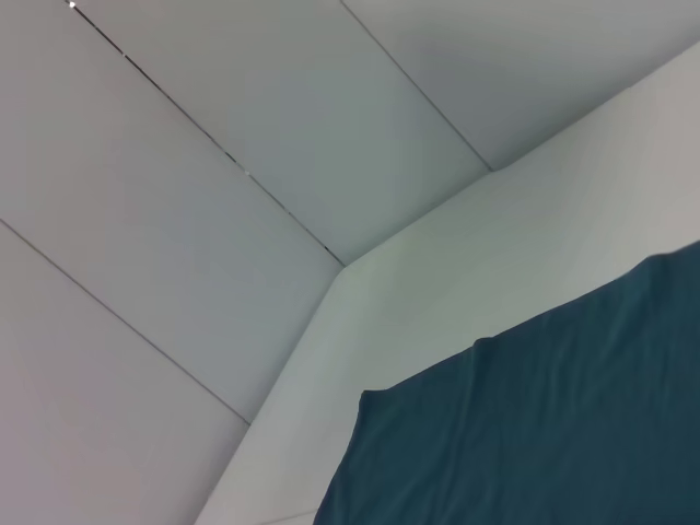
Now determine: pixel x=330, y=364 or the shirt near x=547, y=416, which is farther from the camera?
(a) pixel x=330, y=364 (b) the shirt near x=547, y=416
a
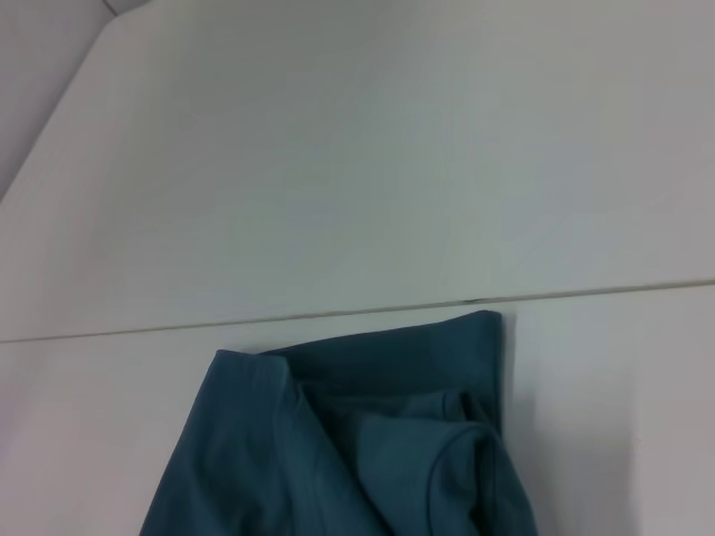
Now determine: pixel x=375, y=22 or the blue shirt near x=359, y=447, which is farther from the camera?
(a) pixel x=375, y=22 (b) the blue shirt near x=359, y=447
a
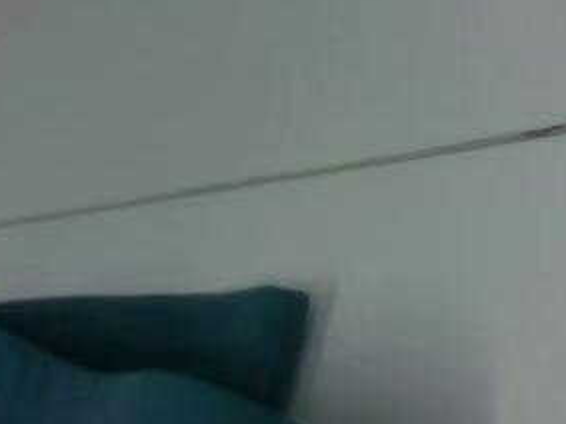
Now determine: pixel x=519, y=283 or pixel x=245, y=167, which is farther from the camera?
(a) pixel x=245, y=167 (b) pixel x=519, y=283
a
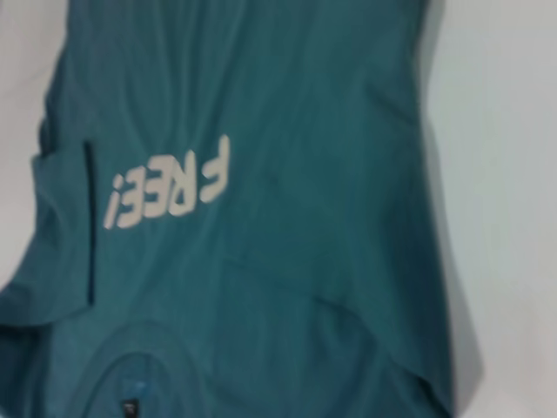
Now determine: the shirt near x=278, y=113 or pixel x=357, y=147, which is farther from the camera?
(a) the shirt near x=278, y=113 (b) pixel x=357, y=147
a
